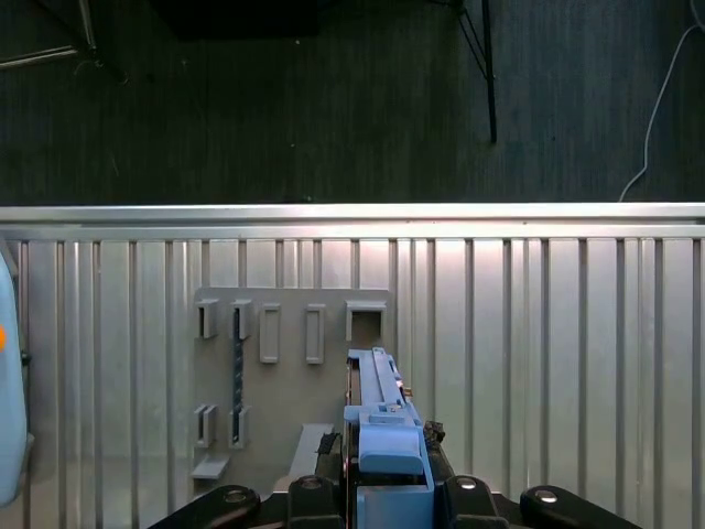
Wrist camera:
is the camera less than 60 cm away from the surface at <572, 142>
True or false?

False.

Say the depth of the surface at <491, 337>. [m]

I'd estimate 0.457 m.

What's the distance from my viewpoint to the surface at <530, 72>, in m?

Close to 1.263 m.

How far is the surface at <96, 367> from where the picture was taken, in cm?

46.4 cm, roughly.

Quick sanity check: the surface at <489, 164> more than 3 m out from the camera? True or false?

False.

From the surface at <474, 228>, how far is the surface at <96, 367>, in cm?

My estimate is 42.9 cm.

